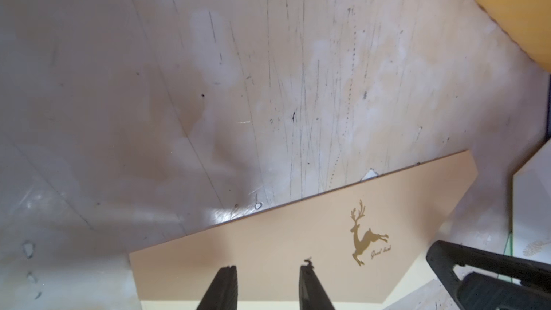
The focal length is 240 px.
(1) right shift needed to reach the gold deer emblem at (362, 244)? Answer yes or no.
Solution: yes
